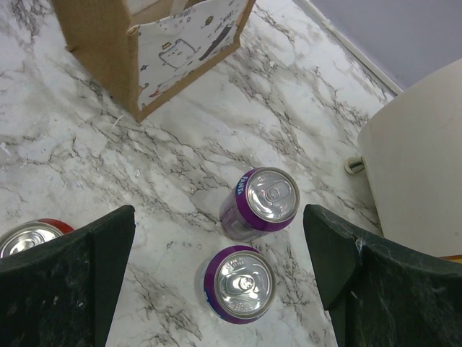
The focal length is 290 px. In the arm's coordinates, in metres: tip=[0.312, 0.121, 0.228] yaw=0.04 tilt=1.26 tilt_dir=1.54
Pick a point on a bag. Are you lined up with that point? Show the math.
Bag: at (145, 54)
Going straight down, the gripper lands at: (186, 254)
Error right in the image ≈ -0.059 m
Error up in the image ≈ 0.177 m
Image right, in the arm's axes = (cos(yaw), sin(yaw)) = (cos(0.04), sin(0.04)) = (0.999, 0.040)
Image up, in the arm's axes = (-sin(yaw), cos(yaw)) = (-0.040, 0.999)
Move = error right · image right + error up · image up = -0.059 · (0.999, 0.040) + 0.177 · (-0.040, 0.999) = (-0.066, 0.174) m
Target = tip + move = (0.312, 0.121) + (-0.066, 0.174) = (0.246, 0.295) m
Length of the move = √((-0.066)² + 0.174²) = 0.186 m
Lined up (within 0.02 m)? 0.186 ≥ 0.02, so no
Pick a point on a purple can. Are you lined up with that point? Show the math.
Purple can: at (262, 205)
Going straight down, the gripper lands at: (186, 254)
Error right in the image ≈ 0.058 m
Error up in the image ≈ 0.032 m
Image right, in the arm's axes = (cos(yaw), sin(yaw)) = (cos(0.04), sin(0.04)) = (0.999, 0.040)
Image up, in the arm's axes = (-sin(yaw), cos(yaw)) = (-0.040, 0.999)
Move = error right · image right + error up · image up = 0.058 · (0.999, 0.040) + 0.032 · (-0.040, 0.999) = (0.057, 0.034) m
Target = tip + move = (0.312, 0.121) + (0.057, 0.034) = (0.369, 0.155) m
Length of the move = √(0.057² + 0.034²) = 0.066 m
Lined up (within 0.02 m)? 0.066 ≥ 0.02, so no
